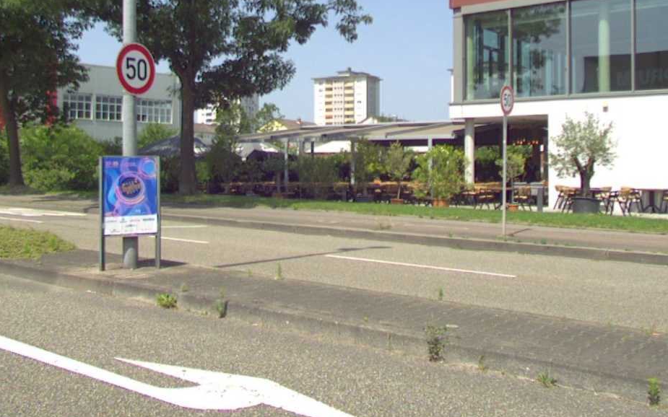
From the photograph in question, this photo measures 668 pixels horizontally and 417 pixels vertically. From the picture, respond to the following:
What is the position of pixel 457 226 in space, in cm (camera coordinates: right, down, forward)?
(281, 38, 1698)

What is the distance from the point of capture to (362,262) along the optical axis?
36.1ft

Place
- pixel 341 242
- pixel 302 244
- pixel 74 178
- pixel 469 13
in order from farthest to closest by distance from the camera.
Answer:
pixel 74 178 > pixel 469 13 > pixel 341 242 > pixel 302 244

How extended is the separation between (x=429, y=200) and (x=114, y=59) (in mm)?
17195

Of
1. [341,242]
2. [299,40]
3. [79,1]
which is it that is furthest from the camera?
[299,40]

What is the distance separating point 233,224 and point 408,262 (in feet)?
25.9

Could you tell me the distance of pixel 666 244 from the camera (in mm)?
13611

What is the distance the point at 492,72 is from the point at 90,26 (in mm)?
18085

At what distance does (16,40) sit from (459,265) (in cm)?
2514

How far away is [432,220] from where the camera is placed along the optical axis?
18.3 metres

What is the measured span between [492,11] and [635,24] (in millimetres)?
4805

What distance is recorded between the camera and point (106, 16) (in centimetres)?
2413

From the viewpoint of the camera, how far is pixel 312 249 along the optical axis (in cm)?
1313

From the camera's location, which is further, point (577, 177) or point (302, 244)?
point (577, 177)

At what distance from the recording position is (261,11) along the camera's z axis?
2052 cm

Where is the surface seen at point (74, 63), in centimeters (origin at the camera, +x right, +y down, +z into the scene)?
(-1275, -689, 3410)

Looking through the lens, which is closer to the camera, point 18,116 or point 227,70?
point 227,70

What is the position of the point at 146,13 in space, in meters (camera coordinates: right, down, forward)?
(-6.37, -6.46, 23.67)

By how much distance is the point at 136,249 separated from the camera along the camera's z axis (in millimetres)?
11942

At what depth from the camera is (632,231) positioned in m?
15.7

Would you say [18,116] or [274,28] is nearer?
[274,28]

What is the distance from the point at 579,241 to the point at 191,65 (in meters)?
15.4

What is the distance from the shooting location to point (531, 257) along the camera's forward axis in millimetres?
13446
